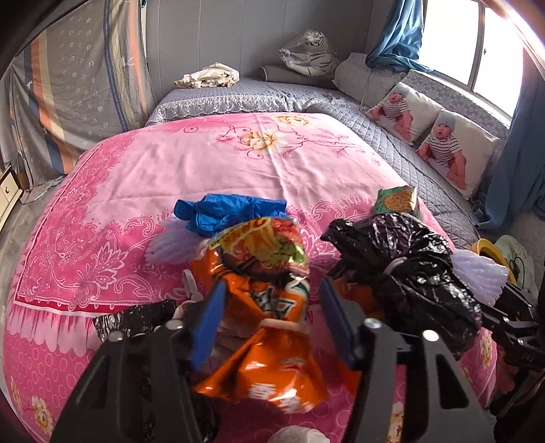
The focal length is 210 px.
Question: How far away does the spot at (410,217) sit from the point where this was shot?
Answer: 14.7 centimeters

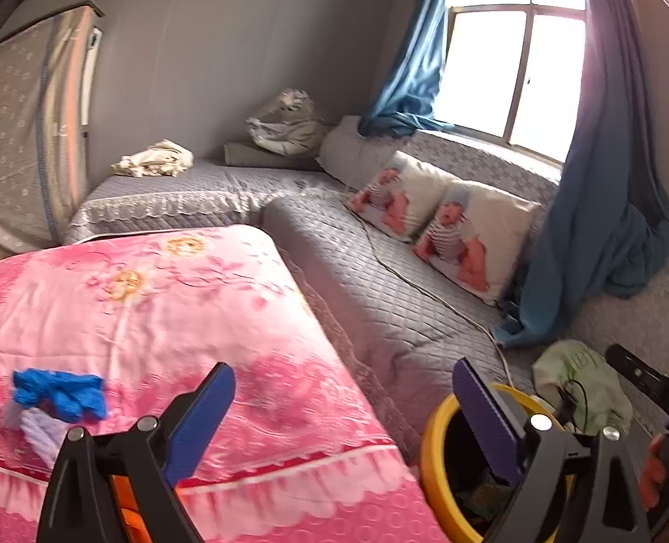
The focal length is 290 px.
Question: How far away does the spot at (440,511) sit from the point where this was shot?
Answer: 17.8 centimeters

